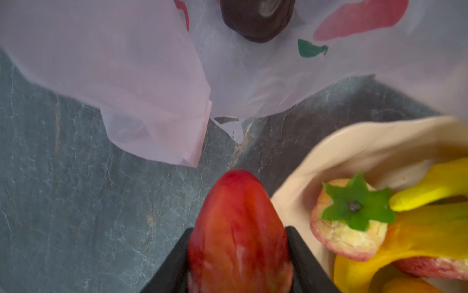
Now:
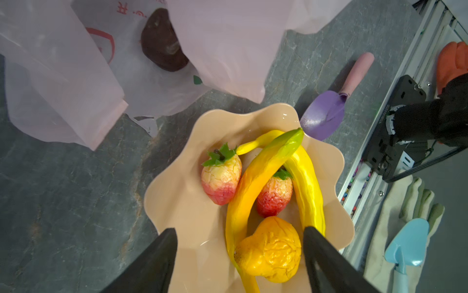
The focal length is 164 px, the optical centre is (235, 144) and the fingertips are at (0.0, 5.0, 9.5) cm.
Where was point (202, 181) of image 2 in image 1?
[315, 229]
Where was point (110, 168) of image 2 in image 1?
[199, 174]
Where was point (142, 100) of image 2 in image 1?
[224, 94]
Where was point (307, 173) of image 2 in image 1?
out of view
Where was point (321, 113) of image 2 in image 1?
out of view
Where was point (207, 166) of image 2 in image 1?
[329, 219]
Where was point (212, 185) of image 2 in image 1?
[334, 246]
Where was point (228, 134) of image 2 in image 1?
[362, 151]
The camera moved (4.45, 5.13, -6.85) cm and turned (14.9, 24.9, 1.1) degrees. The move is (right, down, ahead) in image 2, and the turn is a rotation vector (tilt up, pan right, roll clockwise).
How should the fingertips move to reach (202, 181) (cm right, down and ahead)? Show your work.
Same point in image 1: (315, 229)
Lens distortion: small
With the camera's turn undone = (315, 229) rotated by (-14.9, -24.9, -1.1) degrees = (247, 277)
Shift in y = 277 - 181 = 96 px
Pixels from centre = 277 - 144 = 133 px
Depth = (focal length · move down - pixels from centre · move ahead) / shift = (164 · 5.13 - 133 · (-6.85)) / 96 = (841.32 - (-911.05)) / 96 = 1752.37 / 96 = 18.3 cm
Right of the camera ≈ -3.6 cm
Down from the camera ≈ 3.8 cm
Offset = (right, down, depth) - fingertips = (-3.6, 3.8, 18.3) - (0.0, 5.0, 9.5) = (-3.6, -1.2, 8.8) cm
Would the fingertips close on that exact spot? no
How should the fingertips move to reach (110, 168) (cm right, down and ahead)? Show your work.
Same point in image 1: (199, 174)
Lens distortion: small
With the camera's turn undone = (199, 174) rotated by (-14.9, -24.9, -1.1) degrees = (102, 238)
Shift in y = 238 - 168 = 70 px
Pixels from centre = 238 - 144 = 94 px
Depth = (focal length · move down - pixels from centre · move ahead) / shift = (164 · 5.13 - 94 · (-6.85)) / 70 = (841.32 - (-643.9)) / 70 = 1485.22 / 70 = 21.2 cm
Right of the camera ≈ -16.2 cm
Down from the camera ≈ 2.9 cm
Offset = (right, down, depth) - fingertips = (-16.2, 2.9, 21.2) - (0.0, 5.0, 9.5) = (-16.2, -2.1, 11.7) cm
Would the fingertips close on that exact spot? no
